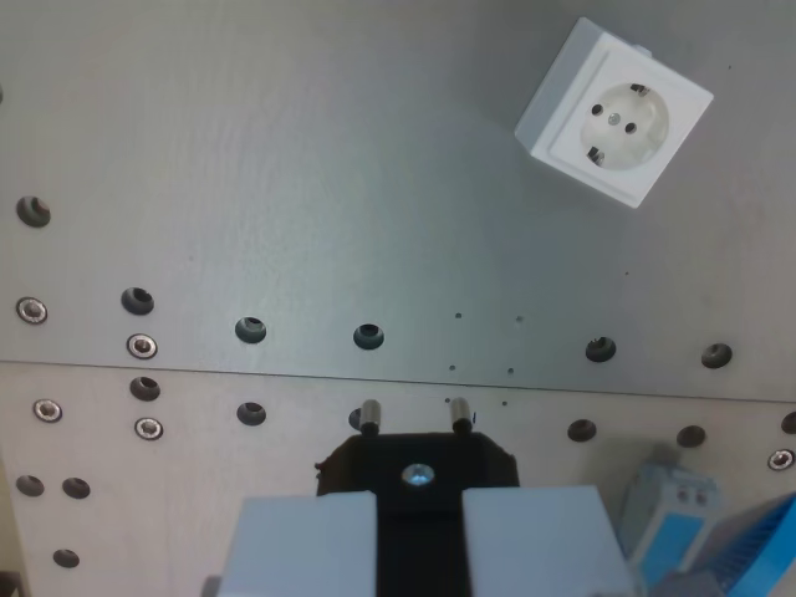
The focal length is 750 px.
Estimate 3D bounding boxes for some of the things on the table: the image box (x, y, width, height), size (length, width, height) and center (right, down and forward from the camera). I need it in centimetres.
1. white power socket: [515, 19, 198, 189]; [6.2, 6.0, 5.4]; [9.9, -9.1, 36.4] cm

